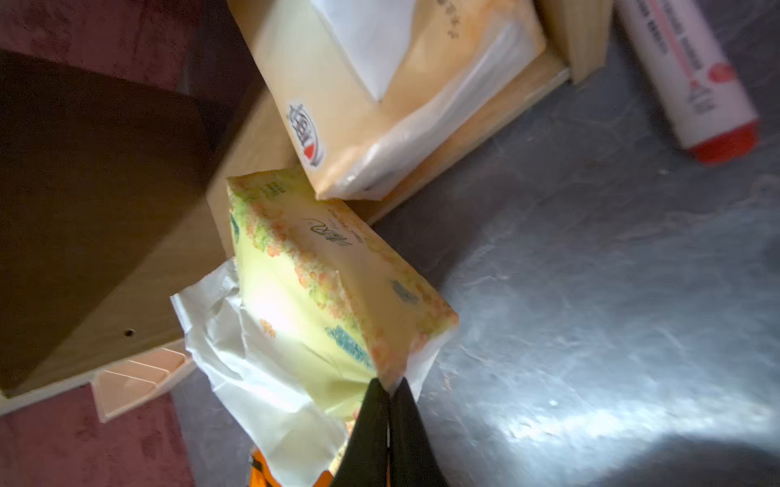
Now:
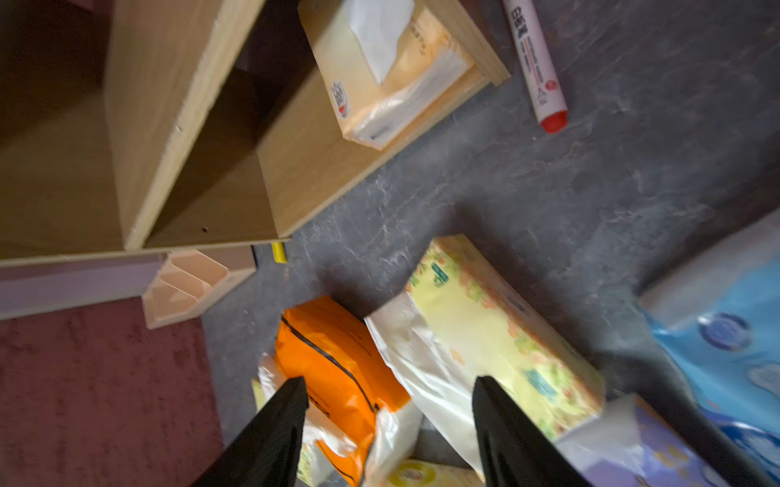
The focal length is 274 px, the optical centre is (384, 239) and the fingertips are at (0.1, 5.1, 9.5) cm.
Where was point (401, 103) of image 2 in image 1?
[421, 134]
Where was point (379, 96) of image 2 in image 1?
[377, 125]
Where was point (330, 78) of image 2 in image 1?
[285, 97]
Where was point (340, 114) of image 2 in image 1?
[307, 160]
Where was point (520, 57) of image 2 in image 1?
[634, 26]
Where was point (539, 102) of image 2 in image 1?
[693, 109]
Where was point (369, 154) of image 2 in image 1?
[364, 206]
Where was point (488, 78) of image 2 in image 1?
[569, 70]
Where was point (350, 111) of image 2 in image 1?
[324, 156]
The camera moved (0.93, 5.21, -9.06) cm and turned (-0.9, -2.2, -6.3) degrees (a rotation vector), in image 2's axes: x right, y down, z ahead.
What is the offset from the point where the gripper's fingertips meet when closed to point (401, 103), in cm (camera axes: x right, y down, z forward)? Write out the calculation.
Same point in image 1: (421, 134)
Lens distortion: small
With the camera's turn undone = (421, 134) rotated by (0.9, 2.2, 6.3) degrees = (444, 134)
Parallax in x = 444 − 401 = 43 px
Pixels from centre = 444 − 384 = 60 px
Depth = (focal length × move right − pixels from centre × move ahead) ÷ parallax = (274 × 0.93 − 60 × (-9.06)) ÷ 43 = (254.82 − (-543.6)) ÷ 43 = 798.42 ÷ 43 = 18.6 cm
Right of the camera ≈ 1.2 cm
Down from the camera ≈ -8.6 cm
Offset = (right, down, depth) − fingertips = (1.2, -8.6, 18.6) − (0.1, 5.1, 9.5) = (1.1, -13.7, 9.1) cm
Between the fingers? no
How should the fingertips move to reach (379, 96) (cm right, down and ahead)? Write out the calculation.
Same point in image 1: (377, 125)
Lens distortion: small, but non-square pixels can throw off triangulation
Estimated depth ≈ 18.7 cm
Right of the camera ≈ -0.4 cm
Down from the camera ≈ -9.1 cm
Offset = (right, down, depth) − fingertips = (-0.4, -9.1, 18.7) − (0.1, 5.1, 9.5) = (-0.5, -14.2, 9.2) cm
Between the fingers? no
